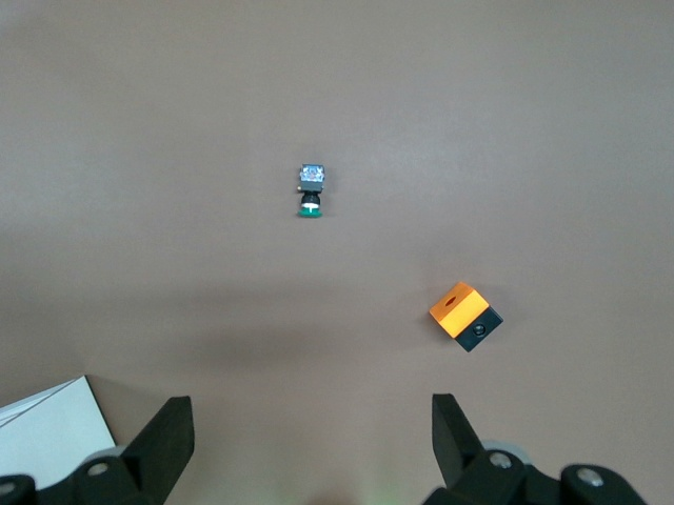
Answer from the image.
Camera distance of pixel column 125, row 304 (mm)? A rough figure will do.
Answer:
673
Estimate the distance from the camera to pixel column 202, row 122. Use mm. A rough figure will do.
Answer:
641
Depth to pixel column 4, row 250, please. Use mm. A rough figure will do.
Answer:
663
